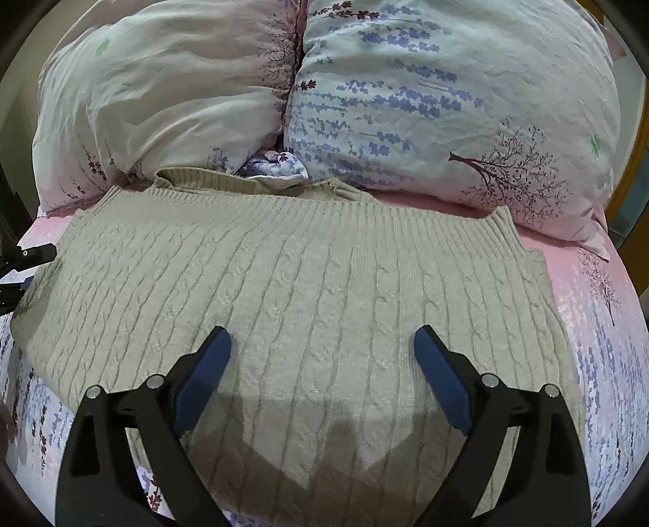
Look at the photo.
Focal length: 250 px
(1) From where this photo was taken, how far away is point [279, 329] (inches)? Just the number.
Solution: 4.4
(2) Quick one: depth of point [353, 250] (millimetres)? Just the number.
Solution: 151
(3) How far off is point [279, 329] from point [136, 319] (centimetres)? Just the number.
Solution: 8.3
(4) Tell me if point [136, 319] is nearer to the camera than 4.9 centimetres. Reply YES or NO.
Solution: NO
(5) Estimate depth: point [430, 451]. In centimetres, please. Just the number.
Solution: 7.4
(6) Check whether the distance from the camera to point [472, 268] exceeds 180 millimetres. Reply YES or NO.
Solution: NO
